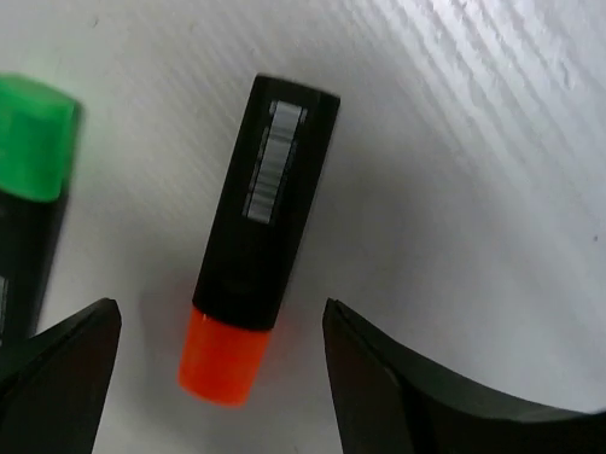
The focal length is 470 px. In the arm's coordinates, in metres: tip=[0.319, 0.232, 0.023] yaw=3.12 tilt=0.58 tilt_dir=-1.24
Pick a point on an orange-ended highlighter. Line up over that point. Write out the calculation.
Orange-ended highlighter: at (262, 221)
Spot straight below the gripper: (220, 310)
Error right in the picture: about 0.012 m
Error up in the picture: about 0.030 m
Picture right, in the arm's axes = (cos(yaw), sin(yaw)) = (cos(3.12), sin(3.12)) = (-1.000, 0.022)
Picture up, in the arm's axes = (-sin(yaw), cos(yaw)) = (-0.022, -1.000)
Move = error right * picture right + error up * picture up = 0.012 * (-1.000, 0.022) + 0.030 * (-0.022, -1.000) = (-0.013, -0.030) m
Goal = tip + move = (0.319, 0.232) + (-0.013, -0.030) = (0.306, 0.202) m
Length of the move = sqrt((-0.013)^2 + (-0.030)^2) = 0.033 m
Lined up already (within 0.02 m)? 0.033 >= 0.02, so no
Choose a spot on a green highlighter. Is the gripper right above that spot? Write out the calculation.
Green highlighter: at (23, 203)
Spot straight below the gripper: (220, 310)
Error right in the picture: about -0.066 m
Error up in the picture: about 0.031 m
Picture right, in the arm's axes = (cos(yaw), sin(yaw)) = (cos(3.12), sin(3.12)) = (-1.000, 0.022)
Picture up, in the arm's axes = (-sin(yaw), cos(yaw)) = (-0.022, -1.000)
Move = error right * picture right + error up * picture up = -0.066 * (-1.000, 0.022) + 0.031 * (-0.022, -1.000) = (0.065, -0.032) m
Goal = tip + move = (0.319, 0.232) + (0.065, -0.032) = (0.384, 0.200) m
Length of the move = sqrt(0.065^2 + (-0.032)^2) = 0.072 m
Lined up (within 0.02 m)? 0.072 >= 0.02, so no
